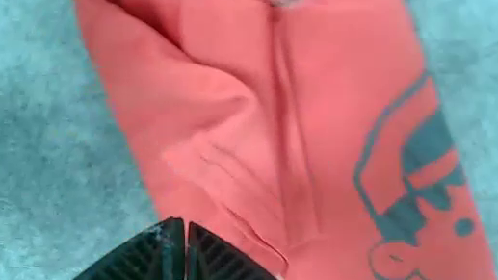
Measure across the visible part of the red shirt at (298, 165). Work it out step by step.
True size ≈ 13.0 cm
Edge pixels: (160, 216), (439, 113)
Size in pixels = √((439 − 160)² + (216 − 113)²) = 297 px
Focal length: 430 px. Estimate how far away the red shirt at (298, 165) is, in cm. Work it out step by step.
Distance = focal length × true size ÷ size in pixels = 430 × 13.0 ÷ 297 = 18.8 cm
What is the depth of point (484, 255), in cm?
21.4
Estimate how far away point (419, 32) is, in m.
0.175
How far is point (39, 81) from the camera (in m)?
0.182
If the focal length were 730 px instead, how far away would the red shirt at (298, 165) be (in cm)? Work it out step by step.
Distance = focal length × true size ÷ size in pixels = 730 × 13.0 ÷ 297 = 32.0 cm
